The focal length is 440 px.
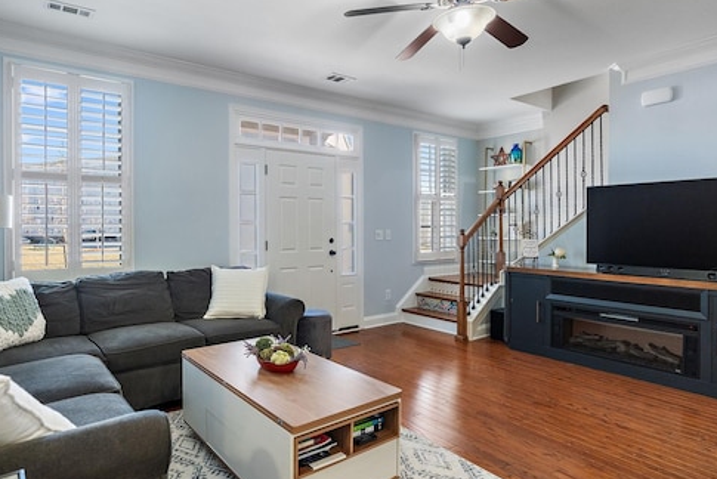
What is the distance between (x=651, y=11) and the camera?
326 cm

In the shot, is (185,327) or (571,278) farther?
(571,278)

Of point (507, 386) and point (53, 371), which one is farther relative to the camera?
point (507, 386)

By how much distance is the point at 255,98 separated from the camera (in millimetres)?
4489

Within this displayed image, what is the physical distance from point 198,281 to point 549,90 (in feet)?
16.4

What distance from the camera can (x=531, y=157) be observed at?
6.38 metres

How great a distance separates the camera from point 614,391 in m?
3.63

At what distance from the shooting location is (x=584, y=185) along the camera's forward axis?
5303 millimetres

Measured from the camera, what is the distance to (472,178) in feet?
22.7

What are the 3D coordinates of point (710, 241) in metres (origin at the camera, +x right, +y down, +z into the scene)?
(2.74, 0.02, 3.68)

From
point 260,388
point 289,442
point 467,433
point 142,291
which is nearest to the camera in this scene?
point 289,442

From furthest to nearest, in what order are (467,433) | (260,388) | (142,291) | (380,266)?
(380,266), (142,291), (467,433), (260,388)

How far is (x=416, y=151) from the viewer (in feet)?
19.9

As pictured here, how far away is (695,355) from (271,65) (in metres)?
4.31

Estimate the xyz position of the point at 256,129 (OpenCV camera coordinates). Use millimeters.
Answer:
(-1093, -1170, 4558)

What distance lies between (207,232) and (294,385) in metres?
2.47

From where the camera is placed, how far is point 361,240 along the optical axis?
215 inches

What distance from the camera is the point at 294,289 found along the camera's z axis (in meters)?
4.87

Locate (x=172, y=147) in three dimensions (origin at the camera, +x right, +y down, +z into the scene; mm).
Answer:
(-1748, -864, 3947)

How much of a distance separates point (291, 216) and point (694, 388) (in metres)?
3.81

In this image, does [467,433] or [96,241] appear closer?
[467,433]

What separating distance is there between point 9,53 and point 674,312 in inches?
221

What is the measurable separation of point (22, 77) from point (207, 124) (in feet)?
4.94
